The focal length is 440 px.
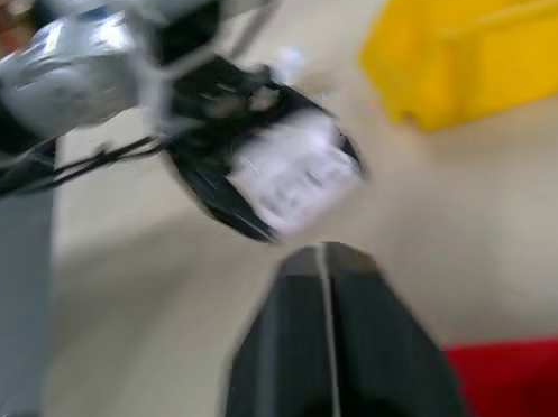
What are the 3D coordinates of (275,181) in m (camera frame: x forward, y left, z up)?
(0.218, 0.001, 0.013)

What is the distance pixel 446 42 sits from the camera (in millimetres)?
281

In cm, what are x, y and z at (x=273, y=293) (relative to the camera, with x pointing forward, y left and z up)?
(7.4, 0.1, -1.4)

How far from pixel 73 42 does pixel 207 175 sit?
13.2cm

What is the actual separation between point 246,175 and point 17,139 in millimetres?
180

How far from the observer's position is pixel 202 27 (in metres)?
0.205

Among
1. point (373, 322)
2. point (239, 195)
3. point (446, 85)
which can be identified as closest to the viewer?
point (373, 322)

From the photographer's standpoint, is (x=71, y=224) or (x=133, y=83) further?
(x=71, y=224)

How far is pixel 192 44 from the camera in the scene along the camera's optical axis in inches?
8.42

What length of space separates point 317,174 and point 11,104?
20.3cm

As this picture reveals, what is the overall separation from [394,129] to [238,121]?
17.8cm

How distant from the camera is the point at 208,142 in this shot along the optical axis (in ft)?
0.757

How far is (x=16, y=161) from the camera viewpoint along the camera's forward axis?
13.00 inches

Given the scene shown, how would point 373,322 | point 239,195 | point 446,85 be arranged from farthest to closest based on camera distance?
point 446,85, point 239,195, point 373,322

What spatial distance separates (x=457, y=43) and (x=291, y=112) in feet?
0.424

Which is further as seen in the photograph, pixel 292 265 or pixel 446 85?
pixel 446 85

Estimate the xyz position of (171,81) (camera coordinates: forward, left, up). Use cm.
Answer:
(23.1, 5.5, 6.5)

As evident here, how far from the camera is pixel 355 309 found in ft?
0.220

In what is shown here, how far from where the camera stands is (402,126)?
36.9cm

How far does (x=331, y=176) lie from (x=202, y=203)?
0.217ft

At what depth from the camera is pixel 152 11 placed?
0.190 meters

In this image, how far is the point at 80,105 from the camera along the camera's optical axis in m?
0.287

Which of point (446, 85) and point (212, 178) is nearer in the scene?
point (212, 178)
